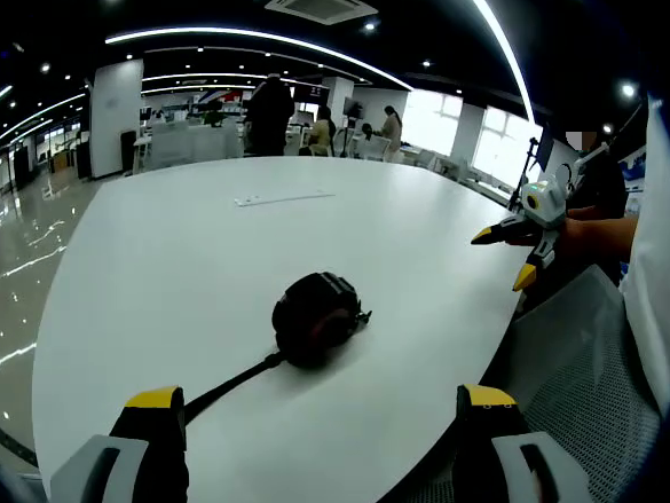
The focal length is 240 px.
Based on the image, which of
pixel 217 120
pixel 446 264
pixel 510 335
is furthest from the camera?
pixel 217 120

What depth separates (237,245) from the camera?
39.3 cm

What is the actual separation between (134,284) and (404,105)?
718.3cm

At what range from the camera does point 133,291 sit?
24.9cm

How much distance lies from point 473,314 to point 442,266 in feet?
0.46

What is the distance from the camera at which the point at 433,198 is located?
3.241ft

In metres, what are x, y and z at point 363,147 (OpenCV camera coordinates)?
(0.486, -1.788, 3.868)

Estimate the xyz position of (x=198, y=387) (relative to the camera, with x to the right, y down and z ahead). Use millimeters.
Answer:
(-129, 126, 176)

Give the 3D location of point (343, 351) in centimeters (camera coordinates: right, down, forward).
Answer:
(0.9, 11.0, 25.2)

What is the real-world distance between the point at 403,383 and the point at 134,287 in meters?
0.37

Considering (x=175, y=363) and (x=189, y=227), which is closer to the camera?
(x=175, y=363)

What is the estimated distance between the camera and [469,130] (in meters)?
4.70

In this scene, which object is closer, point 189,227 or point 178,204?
point 189,227

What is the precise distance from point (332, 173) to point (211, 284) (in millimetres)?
790

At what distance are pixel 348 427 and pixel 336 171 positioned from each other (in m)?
1.00

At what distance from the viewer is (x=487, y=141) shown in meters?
4.47

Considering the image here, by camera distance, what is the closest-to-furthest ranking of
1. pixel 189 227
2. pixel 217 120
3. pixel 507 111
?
pixel 189 227, pixel 217 120, pixel 507 111

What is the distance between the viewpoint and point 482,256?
0.57 metres

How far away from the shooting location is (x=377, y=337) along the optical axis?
278mm

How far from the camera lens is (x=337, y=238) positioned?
47.5 centimetres

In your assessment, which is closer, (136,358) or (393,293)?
(136,358)

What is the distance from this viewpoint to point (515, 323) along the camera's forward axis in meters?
0.35

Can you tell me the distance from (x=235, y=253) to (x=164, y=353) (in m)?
0.21
